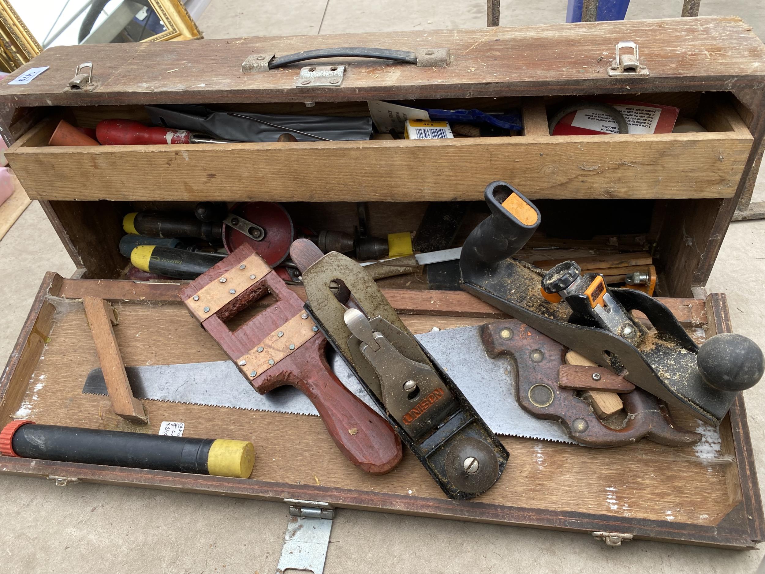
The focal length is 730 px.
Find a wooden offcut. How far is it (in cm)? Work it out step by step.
Pixel: (112, 360)
Endpoints: (92, 297), (133, 422)
Apparent span = √((133 - 92)² + (422 - 297)²) = 132 px
Real span ≈ 14.3 cm
Distance = focal length · real span / apparent span = 730 · 14.3 / 132 = 79.1 cm
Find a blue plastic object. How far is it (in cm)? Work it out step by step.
Pixel: (478, 118)
Endpoints: (427, 112), (522, 123)
Apparent span = √((522 - 427)² + (123 - 112)²) = 96 px
Real span ≈ 10.6 cm
Distance = focal length · real span / apparent span = 730 · 10.6 / 96 = 80.6 cm
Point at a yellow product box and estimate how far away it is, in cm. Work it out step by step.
Pixel: (427, 129)
Endpoints: (405, 129), (450, 131)
Apparent span = √((450 - 405)² + (131 - 129)²) = 45 px
Real span ≈ 5.0 cm
Distance = focal length · real span / apparent span = 730 · 5.0 / 45 = 81.1 cm
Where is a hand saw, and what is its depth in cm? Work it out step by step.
Pixel: (468, 375)
Endpoints: (92, 370), (693, 435)
Apparent span = √((693 - 92)² + (435 - 370)²) = 605 px
Real span ≈ 61.4 cm
Distance = focal length · real span / apparent span = 730 · 61.4 / 605 = 74.1 cm
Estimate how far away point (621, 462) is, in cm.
70.0
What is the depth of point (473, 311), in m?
0.79
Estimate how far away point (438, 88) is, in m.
0.71
